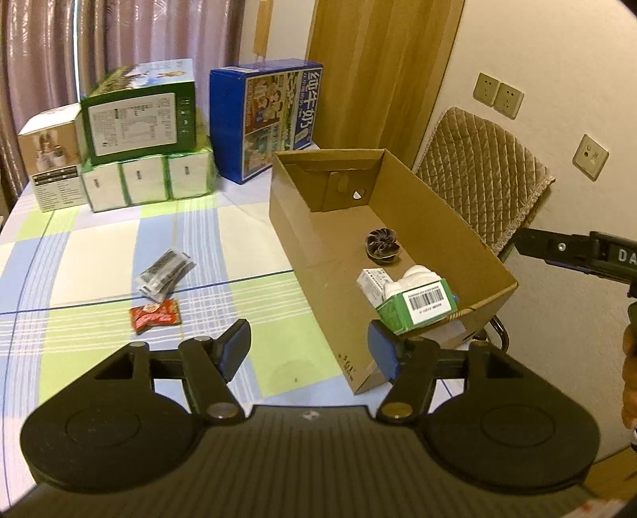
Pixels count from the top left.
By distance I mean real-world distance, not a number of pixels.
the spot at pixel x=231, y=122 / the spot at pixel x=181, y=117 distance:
10.3 centimetres
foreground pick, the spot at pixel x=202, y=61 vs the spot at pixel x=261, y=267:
the spot at pixel x=261, y=267
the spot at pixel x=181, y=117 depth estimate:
42.2 centimetres
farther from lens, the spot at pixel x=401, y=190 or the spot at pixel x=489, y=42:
the spot at pixel x=489, y=42
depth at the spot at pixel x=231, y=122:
50.0 centimetres
